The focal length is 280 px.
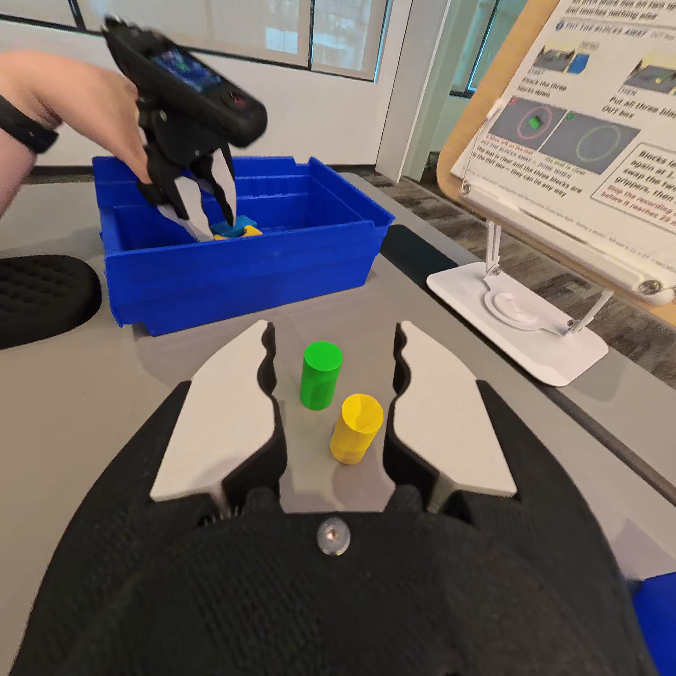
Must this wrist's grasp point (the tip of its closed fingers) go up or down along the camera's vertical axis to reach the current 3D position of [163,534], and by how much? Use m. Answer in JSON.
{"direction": "down", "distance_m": 0.044}

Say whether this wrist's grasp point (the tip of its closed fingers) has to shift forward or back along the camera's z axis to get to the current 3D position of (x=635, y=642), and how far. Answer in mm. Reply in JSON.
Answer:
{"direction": "back", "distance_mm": 103}

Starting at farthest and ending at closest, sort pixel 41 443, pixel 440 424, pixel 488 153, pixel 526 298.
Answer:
1. pixel 526 298
2. pixel 488 153
3. pixel 41 443
4. pixel 440 424

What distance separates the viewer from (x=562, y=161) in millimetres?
269

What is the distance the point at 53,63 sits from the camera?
230 millimetres

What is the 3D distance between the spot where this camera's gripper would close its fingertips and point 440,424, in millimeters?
80

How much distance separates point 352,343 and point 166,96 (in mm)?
270

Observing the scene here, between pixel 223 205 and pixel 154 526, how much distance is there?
377 mm

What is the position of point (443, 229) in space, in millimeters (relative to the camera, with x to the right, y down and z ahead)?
(913, -934, 2448)

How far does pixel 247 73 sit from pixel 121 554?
305.4cm

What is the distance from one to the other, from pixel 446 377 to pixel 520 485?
3.6 centimetres

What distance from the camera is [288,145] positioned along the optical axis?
2683mm

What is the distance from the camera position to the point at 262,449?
0.070 metres

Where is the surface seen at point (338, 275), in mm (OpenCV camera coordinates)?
(0, -79, 358)

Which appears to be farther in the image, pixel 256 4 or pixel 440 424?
pixel 256 4

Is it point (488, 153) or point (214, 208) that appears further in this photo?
point (214, 208)

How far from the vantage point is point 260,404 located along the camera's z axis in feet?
0.271

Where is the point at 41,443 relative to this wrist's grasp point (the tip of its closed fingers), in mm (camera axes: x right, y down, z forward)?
(-215, 83, 62)

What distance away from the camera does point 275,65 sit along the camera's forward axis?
224.8cm

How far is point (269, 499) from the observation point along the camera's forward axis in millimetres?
59

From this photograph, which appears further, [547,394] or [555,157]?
[547,394]

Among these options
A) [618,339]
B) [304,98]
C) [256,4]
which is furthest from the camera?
[304,98]

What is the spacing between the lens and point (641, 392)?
342 millimetres

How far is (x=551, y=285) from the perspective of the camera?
2.048m

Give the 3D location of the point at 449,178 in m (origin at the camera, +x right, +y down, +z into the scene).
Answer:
(0.138, -0.197, 0.352)

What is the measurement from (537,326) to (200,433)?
444 millimetres

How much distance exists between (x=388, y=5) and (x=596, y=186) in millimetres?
3464
